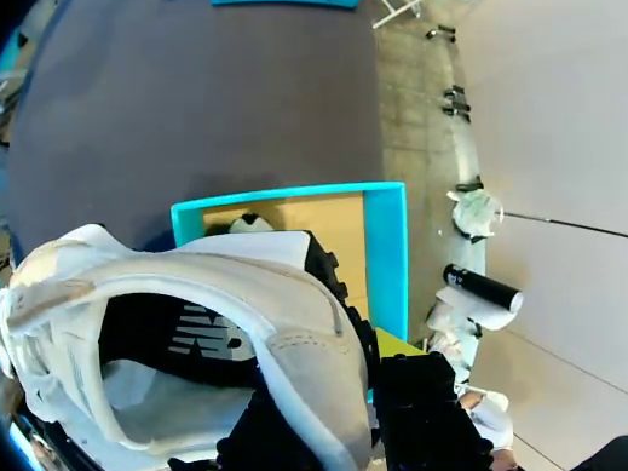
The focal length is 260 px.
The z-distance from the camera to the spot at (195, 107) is 37.0 cm.
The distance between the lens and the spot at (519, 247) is 112.0 cm.
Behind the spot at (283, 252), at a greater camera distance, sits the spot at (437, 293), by 138.5 cm.
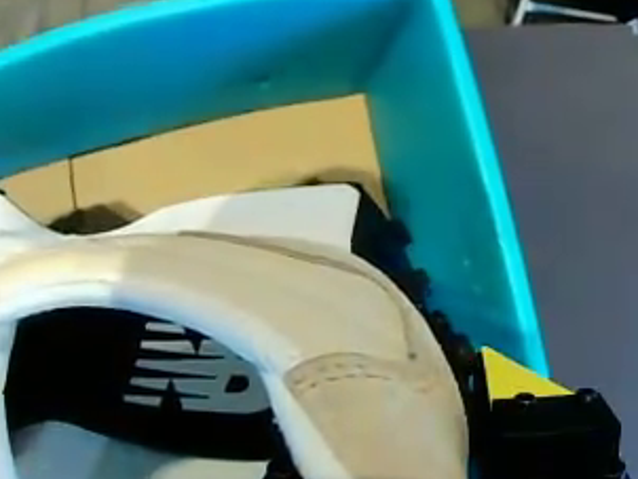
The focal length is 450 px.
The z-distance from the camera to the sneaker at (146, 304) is 9.0 cm.
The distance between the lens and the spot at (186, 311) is 8.6 cm.
